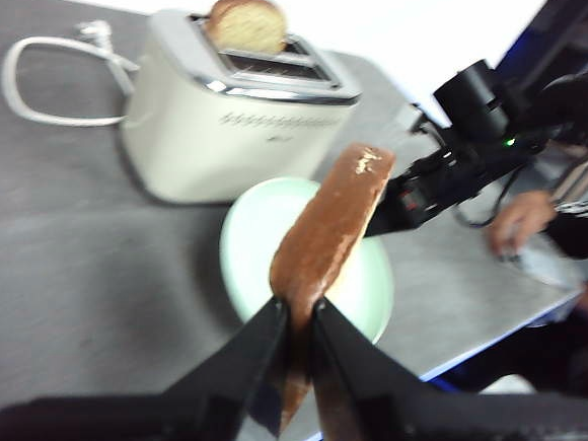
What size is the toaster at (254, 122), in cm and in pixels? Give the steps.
Actual span: about 24.6 cm
Opposite edges: (130, 96), (333, 140)
Apparent span = sqrt((333 - 130)^2 + (140 - 96)^2) = 208 px
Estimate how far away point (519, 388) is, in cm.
60.6
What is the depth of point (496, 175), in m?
0.446
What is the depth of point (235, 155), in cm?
51.2
